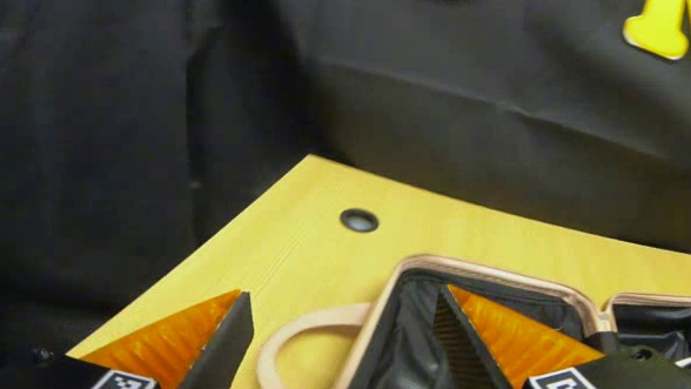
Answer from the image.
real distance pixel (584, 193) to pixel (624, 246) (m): 0.148
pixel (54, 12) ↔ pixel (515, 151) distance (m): 0.724
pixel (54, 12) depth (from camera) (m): 0.343
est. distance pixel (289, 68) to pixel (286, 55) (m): 0.025
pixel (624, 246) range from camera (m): 0.513
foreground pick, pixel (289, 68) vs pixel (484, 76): pixel (484, 76)
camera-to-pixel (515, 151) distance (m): 0.515
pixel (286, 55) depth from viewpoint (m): 0.547
